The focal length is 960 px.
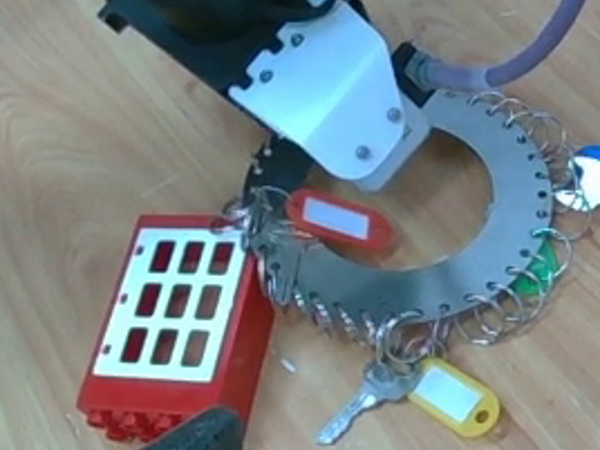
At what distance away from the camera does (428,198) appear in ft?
1.497

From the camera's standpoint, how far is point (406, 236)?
449 millimetres

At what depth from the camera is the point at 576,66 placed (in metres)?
0.472

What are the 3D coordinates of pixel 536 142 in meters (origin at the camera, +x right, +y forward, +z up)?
(0.113, 0.451, 0.039)

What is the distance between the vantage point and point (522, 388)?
388mm

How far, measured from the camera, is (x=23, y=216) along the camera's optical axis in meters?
0.531

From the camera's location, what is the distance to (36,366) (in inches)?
18.75

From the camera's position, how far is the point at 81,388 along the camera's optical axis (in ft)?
1.372

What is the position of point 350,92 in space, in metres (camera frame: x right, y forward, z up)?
(0.022, 0.389, 0.051)

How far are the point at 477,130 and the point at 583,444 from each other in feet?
0.523

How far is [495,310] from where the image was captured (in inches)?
16.18

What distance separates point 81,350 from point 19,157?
13.4 cm

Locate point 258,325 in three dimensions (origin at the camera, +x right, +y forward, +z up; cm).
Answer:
(-1.6, 43.2, -4.5)

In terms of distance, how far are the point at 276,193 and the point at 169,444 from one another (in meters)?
0.309

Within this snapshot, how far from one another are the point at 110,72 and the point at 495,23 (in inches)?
8.52

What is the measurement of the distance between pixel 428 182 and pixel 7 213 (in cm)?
22.4

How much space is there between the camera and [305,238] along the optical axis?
42.7 centimetres
